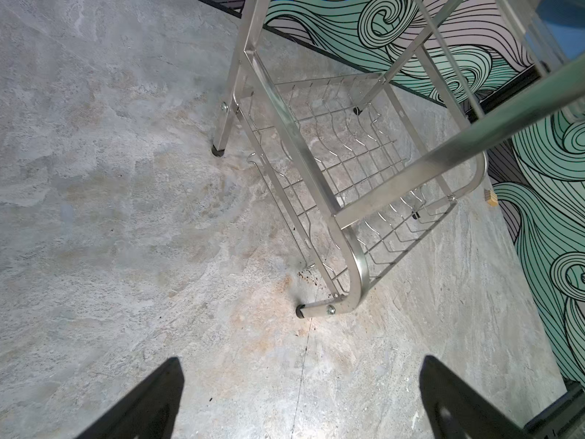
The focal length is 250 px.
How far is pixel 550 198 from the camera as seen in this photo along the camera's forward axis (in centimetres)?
62.1

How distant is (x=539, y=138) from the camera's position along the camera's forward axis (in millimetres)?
647

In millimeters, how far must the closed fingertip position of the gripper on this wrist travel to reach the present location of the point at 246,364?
206

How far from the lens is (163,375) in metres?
0.08

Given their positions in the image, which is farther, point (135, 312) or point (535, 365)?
point (535, 365)

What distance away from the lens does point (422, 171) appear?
130 mm

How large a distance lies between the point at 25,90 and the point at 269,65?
12.28 inches

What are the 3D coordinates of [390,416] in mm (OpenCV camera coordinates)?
(133, 248, 321)

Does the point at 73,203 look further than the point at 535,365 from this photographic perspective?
No

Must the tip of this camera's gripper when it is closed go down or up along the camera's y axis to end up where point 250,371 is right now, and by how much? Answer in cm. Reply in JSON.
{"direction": "down", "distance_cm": 10.2}

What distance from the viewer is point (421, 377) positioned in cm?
9.1

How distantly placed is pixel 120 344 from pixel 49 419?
0.06 metres

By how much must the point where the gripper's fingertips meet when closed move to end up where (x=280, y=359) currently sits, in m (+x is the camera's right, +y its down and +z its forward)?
(-0.016, 0.099, 0.192)

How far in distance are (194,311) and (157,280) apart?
0.160 feet

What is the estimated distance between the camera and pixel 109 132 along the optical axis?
0.28 m

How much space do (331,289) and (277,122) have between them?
157 millimetres

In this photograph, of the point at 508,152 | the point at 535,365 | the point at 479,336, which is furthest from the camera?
the point at 508,152

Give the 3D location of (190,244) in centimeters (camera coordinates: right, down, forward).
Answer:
(-11.4, 2.7, 28.3)

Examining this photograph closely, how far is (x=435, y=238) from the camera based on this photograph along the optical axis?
19.13 inches

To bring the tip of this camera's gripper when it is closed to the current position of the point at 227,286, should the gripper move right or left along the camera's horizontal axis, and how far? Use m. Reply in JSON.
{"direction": "left", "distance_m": 0.077}

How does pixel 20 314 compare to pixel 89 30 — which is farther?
pixel 89 30

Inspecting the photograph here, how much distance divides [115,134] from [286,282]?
0.834 ft

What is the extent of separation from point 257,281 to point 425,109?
2.038 feet

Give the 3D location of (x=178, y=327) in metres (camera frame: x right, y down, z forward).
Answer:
(-0.115, 0.102, 0.253)

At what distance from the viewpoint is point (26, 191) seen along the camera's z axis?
0.780 feet

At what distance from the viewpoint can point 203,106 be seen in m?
0.35

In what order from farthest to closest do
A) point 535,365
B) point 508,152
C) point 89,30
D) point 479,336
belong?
point 508,152
point 535,365
point 479,336
point 89,30
